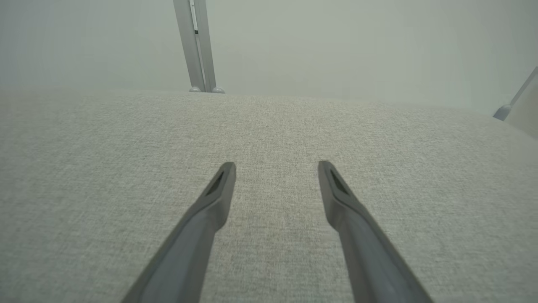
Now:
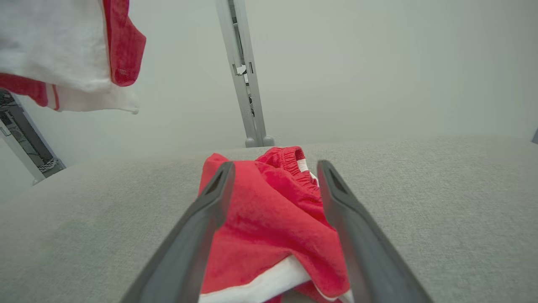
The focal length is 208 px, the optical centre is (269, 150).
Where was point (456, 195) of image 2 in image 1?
[435, 173]
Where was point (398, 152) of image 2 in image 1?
[365, 114]
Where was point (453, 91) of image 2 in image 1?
[426, 62]
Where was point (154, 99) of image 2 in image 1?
[68, 22]
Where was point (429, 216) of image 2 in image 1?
[399, 201]
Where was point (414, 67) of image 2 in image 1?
[393, 26]
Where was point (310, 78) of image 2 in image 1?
[274, 20]
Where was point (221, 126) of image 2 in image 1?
[160, 70]
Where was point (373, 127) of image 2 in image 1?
[337, 93]
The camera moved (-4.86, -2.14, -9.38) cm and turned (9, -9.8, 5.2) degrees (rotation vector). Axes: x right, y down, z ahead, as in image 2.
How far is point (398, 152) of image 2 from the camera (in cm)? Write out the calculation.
Match in image 1: (365, 114)
Lens distortion: small
With the camera's turn undone = (365, 114) rotated by (-9, 9.8, -5.2) degrees = (407, 134)
Shift in y = 134 - 152 = -18 px
Pixels from centre = 134 - 150 = -16 px
Depth = (focal length * move down - pixels from centre * move ahead) / shift = (208 * (-2.14) - (-16) * (-9.38)) / (-18) = (-445.12 - 150.08) / (-18) = -595.2 / (-18) = 33.1 cm
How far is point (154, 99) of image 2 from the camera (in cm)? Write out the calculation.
Match in image 1: (68, 22)
Lens distortion: too large to triangulate
Depth by eye ~ 75.3 cm
